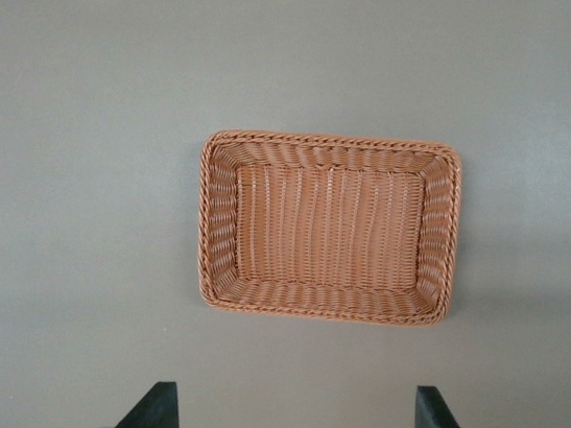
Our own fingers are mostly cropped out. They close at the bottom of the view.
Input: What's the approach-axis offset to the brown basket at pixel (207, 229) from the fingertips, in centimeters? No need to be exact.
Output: Approx. 40 centimetres
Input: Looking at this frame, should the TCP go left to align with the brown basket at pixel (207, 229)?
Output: Yes
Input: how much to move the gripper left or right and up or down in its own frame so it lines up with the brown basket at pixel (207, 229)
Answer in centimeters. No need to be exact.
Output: Left: 15 centimetres, up: 6 centimetres
